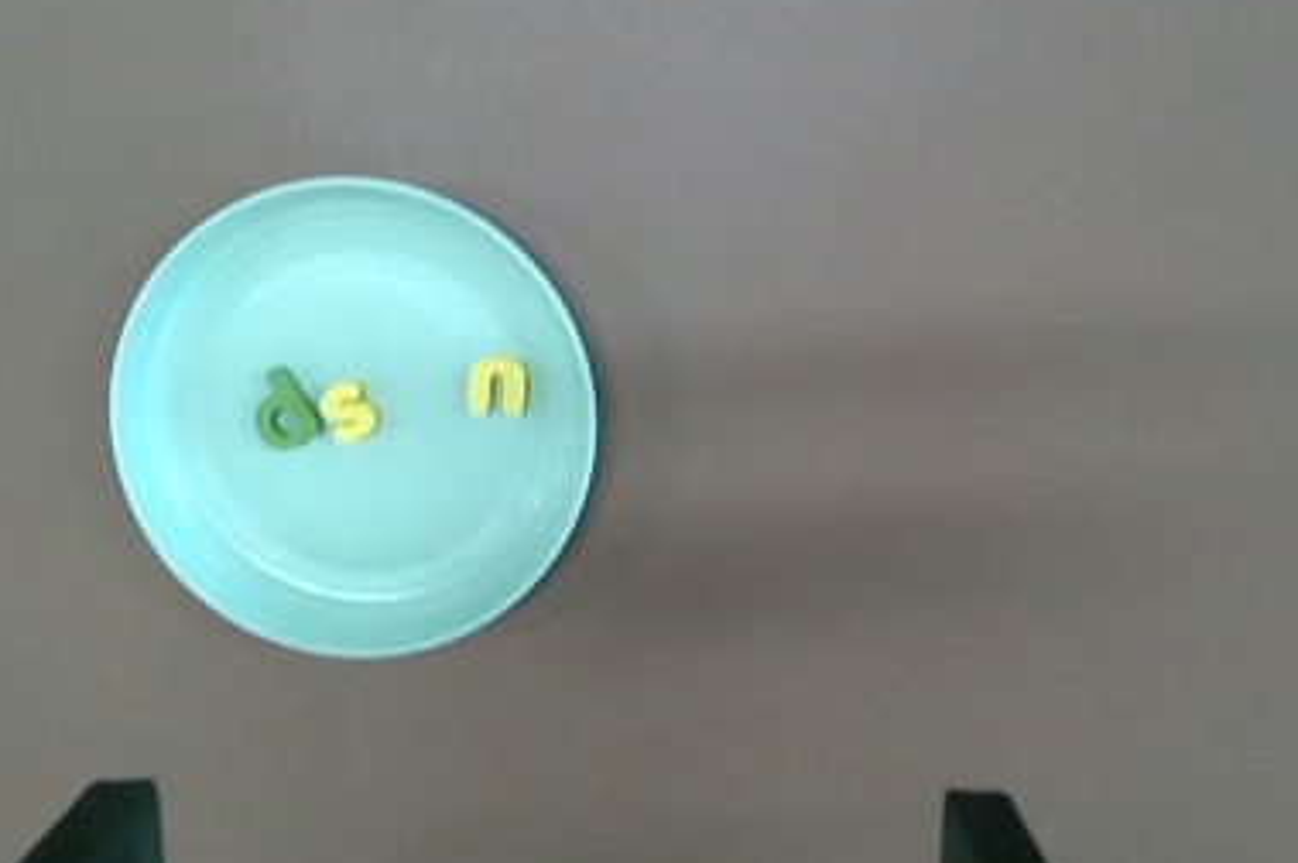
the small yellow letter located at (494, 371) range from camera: 54.8 centimetres
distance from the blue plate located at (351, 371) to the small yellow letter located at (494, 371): 6.1 centimetres
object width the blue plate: 19.9 centimetres
